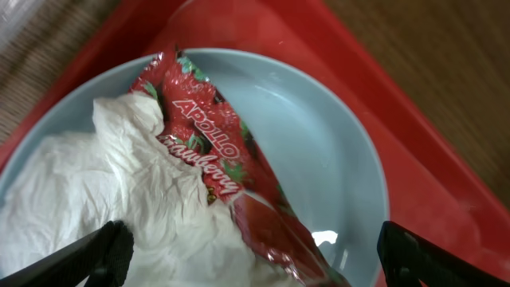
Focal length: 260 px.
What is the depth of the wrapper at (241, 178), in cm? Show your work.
Physical size ≈ 2.9 cm
Edges: (213, 201), (265, 160)
Size in the image = √((265 - 213)² + (201 - 160)²) = 66 px
Distance = focal length · physical size / size in the image = 260 · 2.9 / 66 = 11.4 cm
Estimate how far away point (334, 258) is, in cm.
15.9
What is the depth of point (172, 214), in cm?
10.5
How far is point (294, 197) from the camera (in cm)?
15.1
